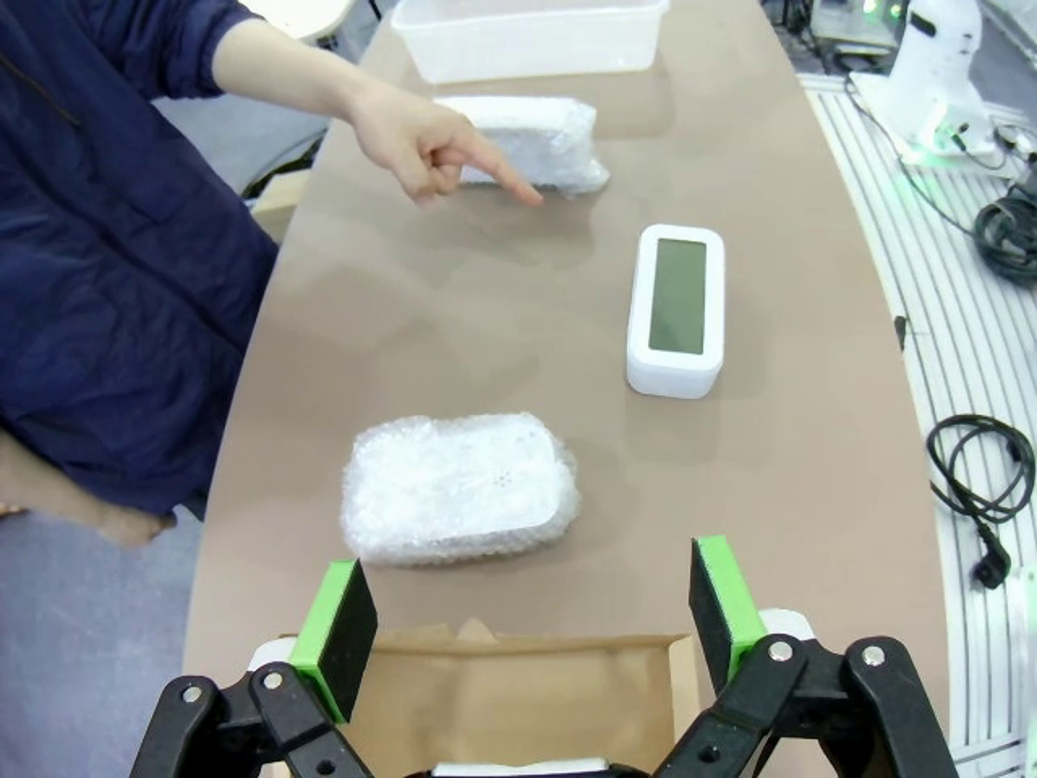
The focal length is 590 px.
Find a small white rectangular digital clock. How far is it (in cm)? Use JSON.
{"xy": [674, 333], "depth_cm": 41.9}
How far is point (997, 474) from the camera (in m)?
0.496
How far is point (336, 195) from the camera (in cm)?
60.4
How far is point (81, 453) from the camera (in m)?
0.483
